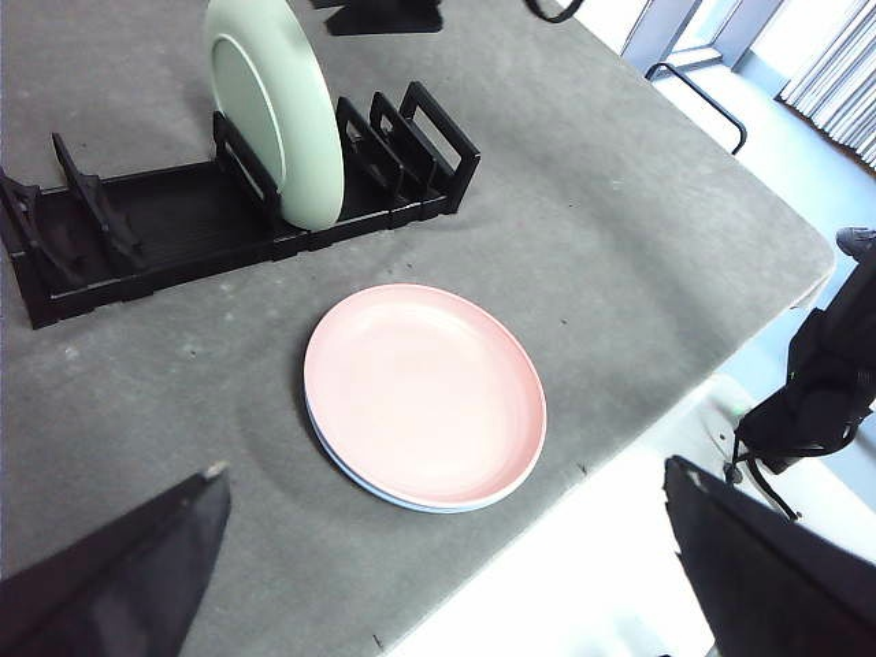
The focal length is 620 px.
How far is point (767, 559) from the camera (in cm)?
8.7
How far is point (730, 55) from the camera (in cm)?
324.3
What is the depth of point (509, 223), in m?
0.693
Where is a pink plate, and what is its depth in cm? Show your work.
Location: (424, 393)
Opposite edges: (311, 339), (538, 452)
Apparent size = √((538 − 311)² + (452 − 339)²) = 254 px
Actual size ≈ 19.9 cm
Distance = focal length × actual size ÷ apparent size = 620 × 19.9 ÷ 254 = 48.6 cm
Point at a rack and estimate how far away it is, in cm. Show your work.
Location: (92, 242)
Opposite edges: (217, 112), (258, 262)
Apparent size = √((258 − 217)² + (262 − 112)²) = 156 px
Actual size ≈ 13.2 cm
Distance = focal length × actual size ÷ apparent size = 620 × 13.2 ÷ 156 = 52.5 cm
